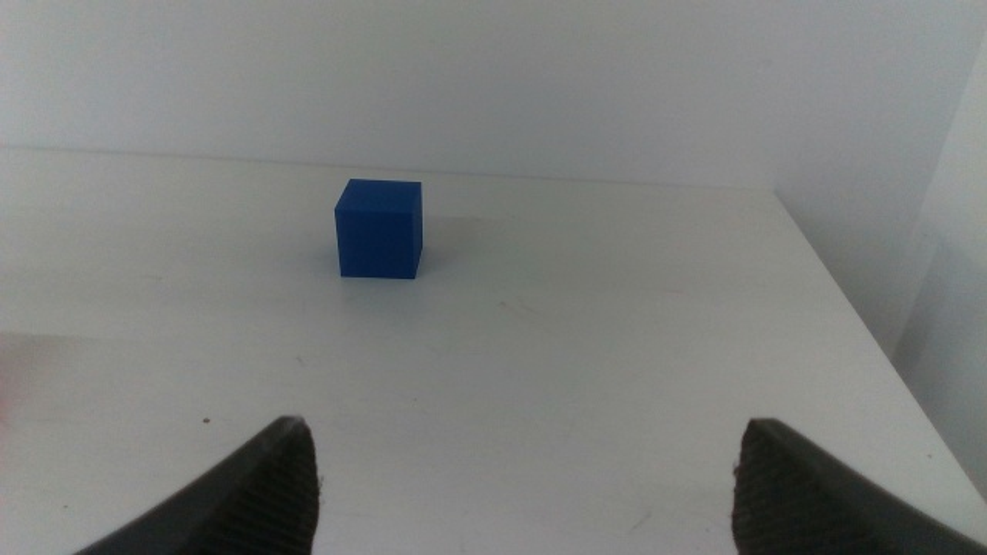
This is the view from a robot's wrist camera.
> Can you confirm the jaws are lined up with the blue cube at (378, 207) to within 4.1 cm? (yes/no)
No.
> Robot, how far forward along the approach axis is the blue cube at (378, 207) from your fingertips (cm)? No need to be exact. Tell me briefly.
Approx. 34 cm.
